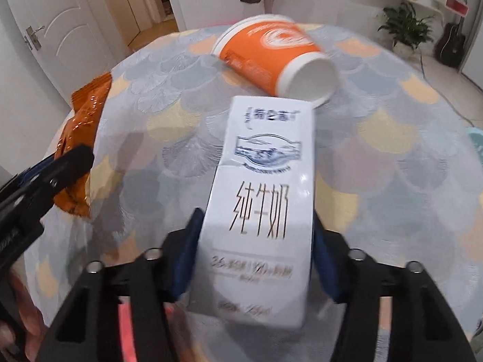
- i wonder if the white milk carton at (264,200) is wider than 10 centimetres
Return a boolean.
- false
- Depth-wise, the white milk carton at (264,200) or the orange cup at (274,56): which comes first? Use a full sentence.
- The white milk carton at (264,200) and the orange cup at (274,56) differ in depth, and the closer of them is the white milk carton.
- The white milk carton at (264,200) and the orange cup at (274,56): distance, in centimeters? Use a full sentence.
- The white milk carton at (264,200) and the orange cup at (274,56) are 11.2 centimetres apart.
